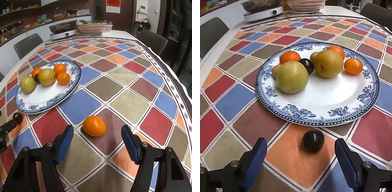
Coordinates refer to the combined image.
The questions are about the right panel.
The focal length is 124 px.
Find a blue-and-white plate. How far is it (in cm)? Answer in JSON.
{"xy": [342, 100], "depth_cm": 17.5}
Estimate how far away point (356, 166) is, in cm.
7.2
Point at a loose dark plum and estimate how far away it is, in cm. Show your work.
Location: (313, 141)
Edge pixels: (310, 153), (315, 129)
Size in the image = √((315 - 310)² + (153 - 129)²) = 25 px
Actual size ≈ 2.7 cm
Depth = focal length × actual size / size in the image = 124 × 2.7 / 25 = 13.4 cm
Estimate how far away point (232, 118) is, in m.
0.18
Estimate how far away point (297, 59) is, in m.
0.21
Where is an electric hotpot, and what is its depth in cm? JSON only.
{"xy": [263, 9], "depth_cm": 50.2}
